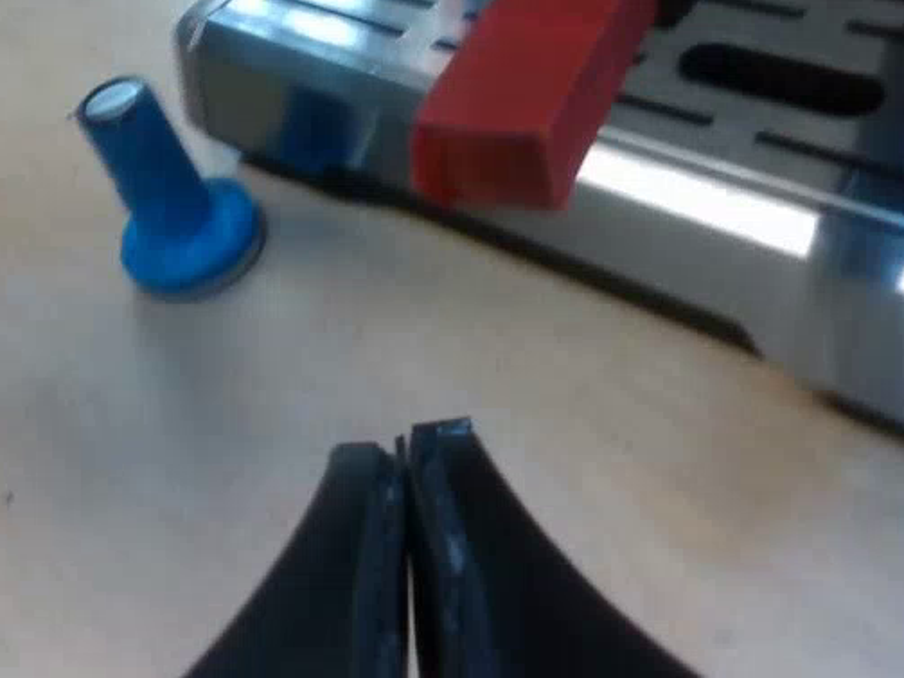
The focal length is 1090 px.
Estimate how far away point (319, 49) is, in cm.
36.0
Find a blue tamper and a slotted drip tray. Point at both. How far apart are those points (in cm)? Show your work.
Blue tamper: pixel (168, 204), depth ~ 36.4 cm
Slotted drip tray: pixel (739, 204), depth ~ 26.9 cm
Gap in the image plane ~ 16.0 cm
Depth gap = 36.4 - 26.9 = 9.5 cm
Distance = sqrt(gap in the image plane**2 + depth gap**2) = sqrt(16.0**2 + 9.5**2) = 18.6 cm
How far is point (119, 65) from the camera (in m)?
0.496
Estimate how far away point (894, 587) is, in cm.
25.3
